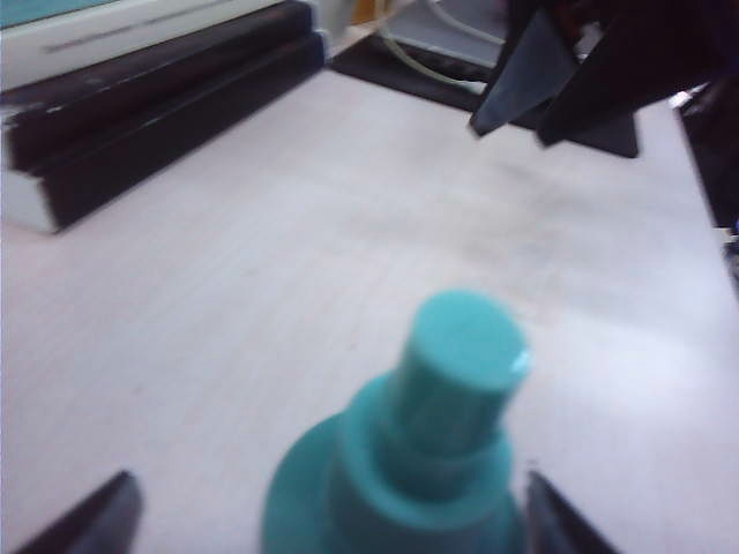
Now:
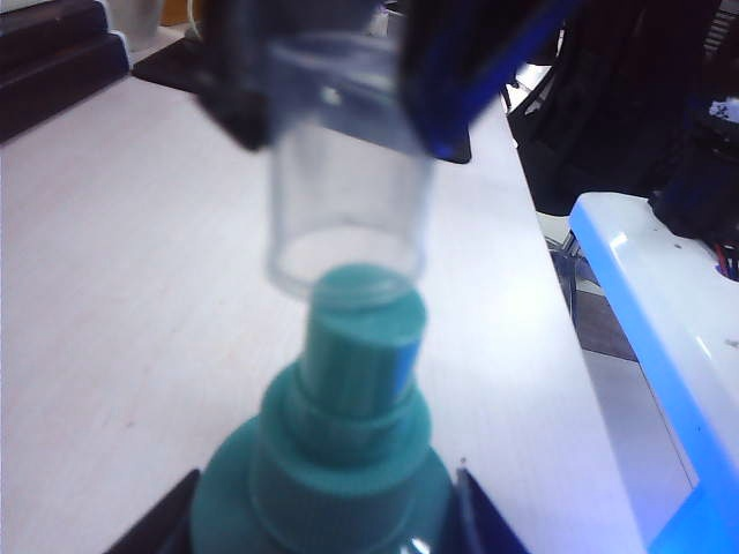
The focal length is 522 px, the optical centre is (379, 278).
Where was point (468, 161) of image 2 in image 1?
[635, 155]
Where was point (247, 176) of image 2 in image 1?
[428, 160]
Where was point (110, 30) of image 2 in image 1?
[317, 28]
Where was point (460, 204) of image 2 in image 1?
[628, 198]
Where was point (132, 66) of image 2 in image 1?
[326, 60]
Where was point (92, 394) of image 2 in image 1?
[323, 321]
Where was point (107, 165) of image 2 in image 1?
[316, 145]
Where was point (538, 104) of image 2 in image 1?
[700, 107]
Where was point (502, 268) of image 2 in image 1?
[673, 262]
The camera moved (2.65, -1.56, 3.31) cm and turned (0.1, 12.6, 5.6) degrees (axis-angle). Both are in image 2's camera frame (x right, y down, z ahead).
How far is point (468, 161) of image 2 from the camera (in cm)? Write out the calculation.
Same point in image 1: (635, 155)
Lens distortion: small
Corrected for the turn = (635, 155) rotated by (-0.1, -12.6, -5.6) degrees = (493, 148)
Disparity in x = 493 - 468 = 25 px
Pixels from centre = 493 - 379 = 114 px
Depth = (focal length * move right - pixels from centre * move ahead) / disparity = (522 * 2.65 - 114 * 3.31) / 25 = (1383.3 - 377.34) / 25 = 1005.96 / 25 = 40.2 cm
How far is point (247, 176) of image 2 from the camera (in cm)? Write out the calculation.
Same point in image 1: (428, 160)
Lens distortion: small
Corrected for the turn = (428, 160) rotated by (-0.1, -12.6, -5.6) degrees = (301, 162)
Disparity in x = 301 - 247 = 54 px
Pixels from centre = 301 - 379 = -78 px
Depth = (focal length * move right - pixels from centre * move ahead) / disparity = (522 * 2.65 - (-78) * 3.31) / 54 = (1383.3 - (-258.18)) / 54 = 1641.48 / 54 = 30.4 cm
